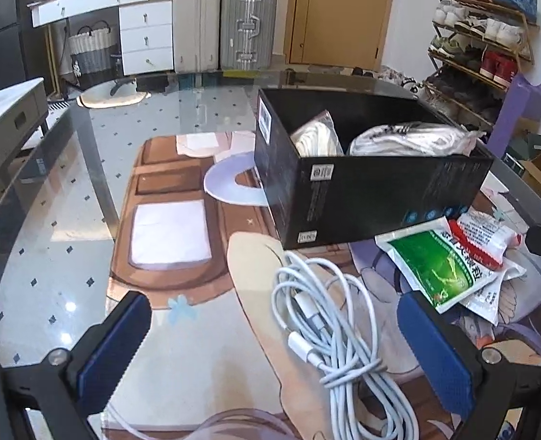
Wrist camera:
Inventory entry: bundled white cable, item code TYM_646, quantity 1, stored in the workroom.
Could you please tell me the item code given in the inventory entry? The item code is TYM_646.
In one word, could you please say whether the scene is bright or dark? Bright
I'm wondering how far the point at x=52, y=196 is from the point at x=147, y=25. Report lengths in centimeters. A rough figure will do. 175 cm.
Is the point at x=52, y=196 at less than 10 cm from the camera? True or false? False.
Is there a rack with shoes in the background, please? Yes, there is.
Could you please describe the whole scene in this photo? A gripper with dark blue padded fingers reaches over a glossy table with a colorful pattern, where a bundled white cable lies between the fingers. Behind it are an open black box holding plastic-wrapped items and, to the right, some small green, white and red packets. In the background there are white drawers, a suitcase, a wooden door and a rack of shoes.
